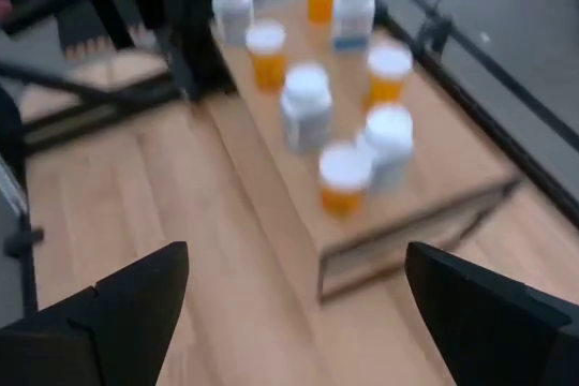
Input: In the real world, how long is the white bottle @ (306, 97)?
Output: That's around 3.7 in.
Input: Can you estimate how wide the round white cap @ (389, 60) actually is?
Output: roughly 1.7 in
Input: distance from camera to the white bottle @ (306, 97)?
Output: I'd estimate 12.7 in.
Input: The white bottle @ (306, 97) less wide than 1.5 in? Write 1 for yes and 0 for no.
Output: 0
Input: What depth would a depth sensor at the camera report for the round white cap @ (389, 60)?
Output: It's about 14.1 in away.
